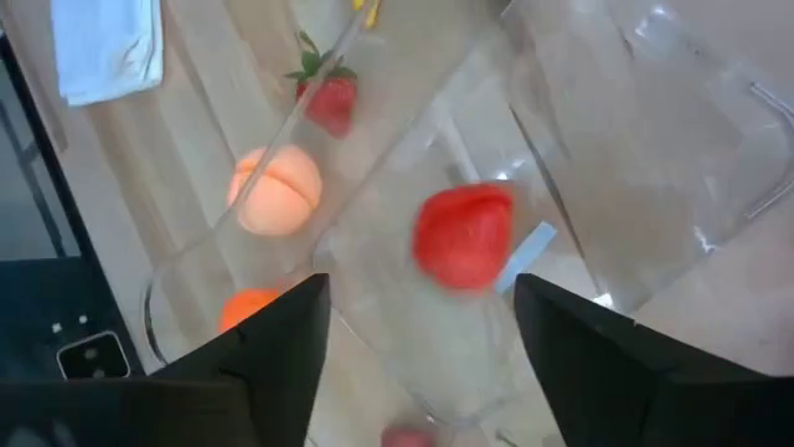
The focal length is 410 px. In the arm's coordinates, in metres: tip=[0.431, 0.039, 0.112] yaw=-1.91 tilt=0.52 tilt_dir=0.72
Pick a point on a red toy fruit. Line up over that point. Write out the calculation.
Red toy fruit: pixel (463, 236)
Where the gripper would land: (501, 245)
Error right in the picture ≈ -0.015 m
Error up in the picture ≈ 0.004 m
Picture right, in the arm's axes = (cos(yaw), sin(yaw)) = (cos(-1.91), sin(-1.91)) = (-0.333, -0.943)
Picture up, in the arm's axes = (-sin(yaw), cos(yaw)) = (0.943, -0.333)
Move = error right · picture right + error up · picture up = -0.015 · (-0.333, -0.943) + 0.004 · (0.943, -0.333) = (0.009, 0.013) m
Target = tip + move = (0.431, 0.039) + (0.009, 0.013) = (0.440, 0.052) m
Distance to move = √(0.009² + 0.013²) = 0.016 m
Lined up before the move (within 0.02 m)? 0.016 < 0.02, so yes
